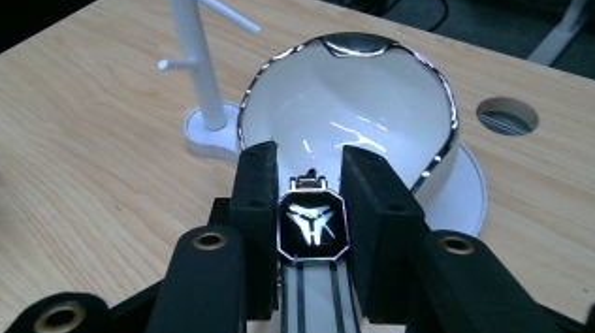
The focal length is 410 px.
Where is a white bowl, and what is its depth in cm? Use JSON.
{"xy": [351, 91], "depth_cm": 29.5}
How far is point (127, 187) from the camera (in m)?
0.349
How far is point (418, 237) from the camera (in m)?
0.075
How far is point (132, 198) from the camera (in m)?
0.340
